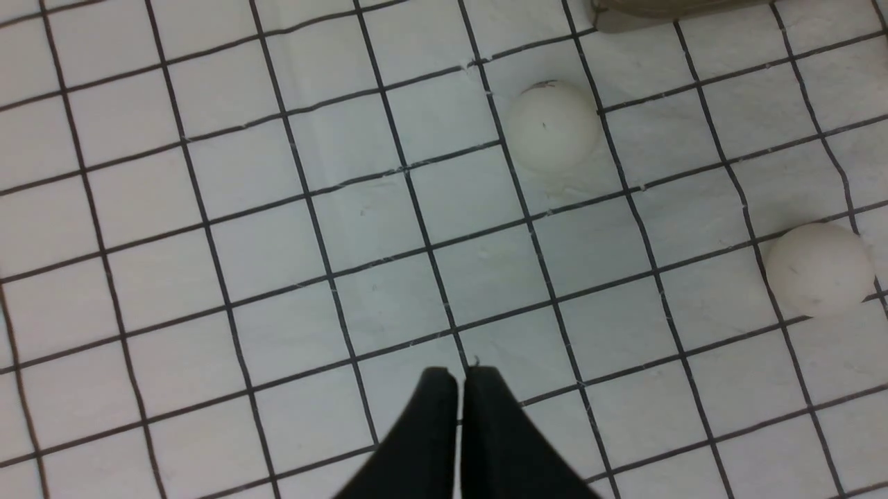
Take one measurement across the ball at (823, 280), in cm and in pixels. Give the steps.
Real size: about 3.8 cm
Endpoints: (805, 225), (835, 314)
Size in pixels = sqrt((835 - 805)^2 + (314 - 225)^2) = 94 px
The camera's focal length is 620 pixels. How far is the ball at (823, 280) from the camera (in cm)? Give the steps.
Depth = focal length * real size / size in pixels = 620 * 3.8 / 94 = 25.1 cm
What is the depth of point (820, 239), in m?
0.26
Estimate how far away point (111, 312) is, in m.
0.28
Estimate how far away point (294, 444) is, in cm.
27.6
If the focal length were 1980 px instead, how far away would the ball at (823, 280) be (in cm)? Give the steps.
Depth = focal length * real size / size in pixels = 1980 * 3.8 / 94 = 80.0 cm
